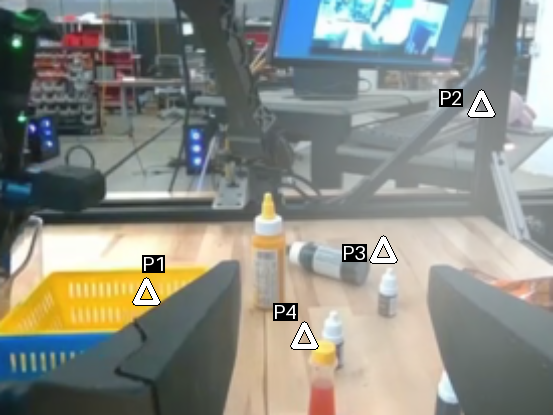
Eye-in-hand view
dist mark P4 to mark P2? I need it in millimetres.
Somewhere around 521 millimetres.
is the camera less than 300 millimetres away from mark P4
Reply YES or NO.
NO
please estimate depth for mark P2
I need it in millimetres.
Around 713 millimetres.
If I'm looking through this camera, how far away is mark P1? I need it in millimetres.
Depth: 424 millimetres.
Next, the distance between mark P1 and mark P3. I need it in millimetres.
Roughly 250 millimetres.
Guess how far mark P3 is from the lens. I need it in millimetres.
Around 520 millimetres.
